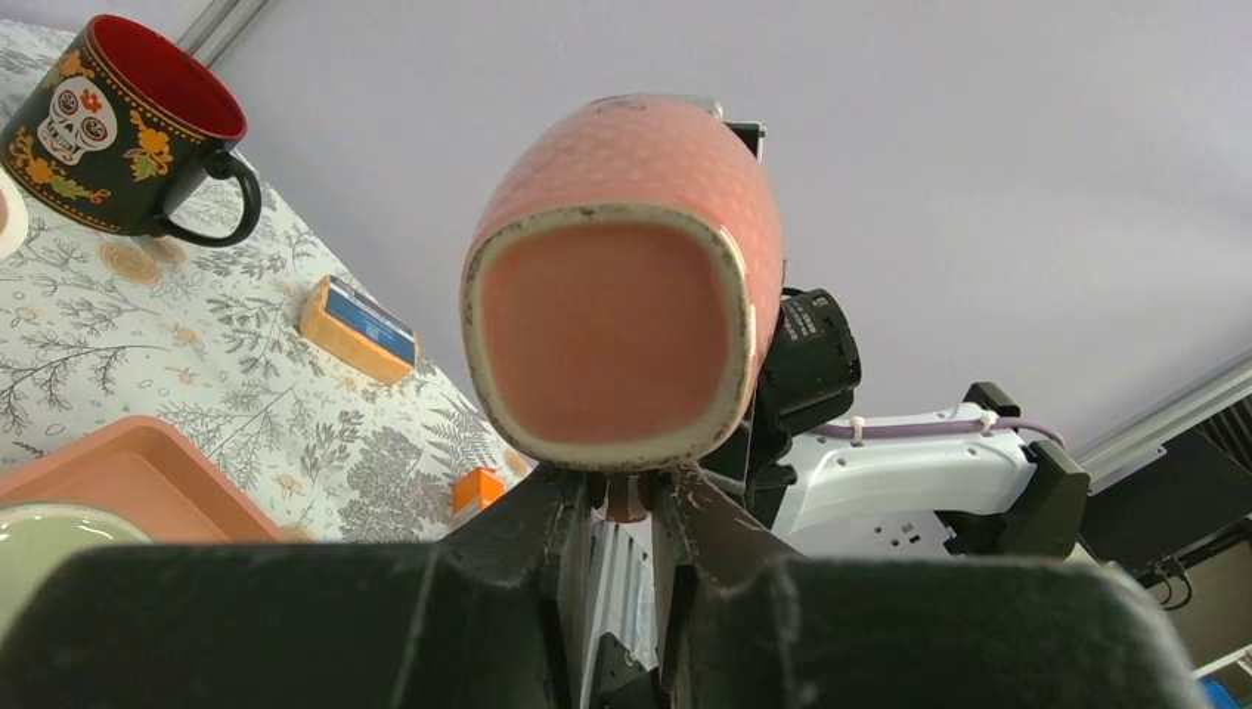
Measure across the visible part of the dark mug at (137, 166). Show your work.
Physical span ≈ 14.6 cm
Endpoints: (90, 227), (211, 74)
Span in the image = √((211 - 90)² + (227 - 74)²) = 195 px
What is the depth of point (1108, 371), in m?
0.758
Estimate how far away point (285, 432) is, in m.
0.477
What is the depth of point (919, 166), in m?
0.702
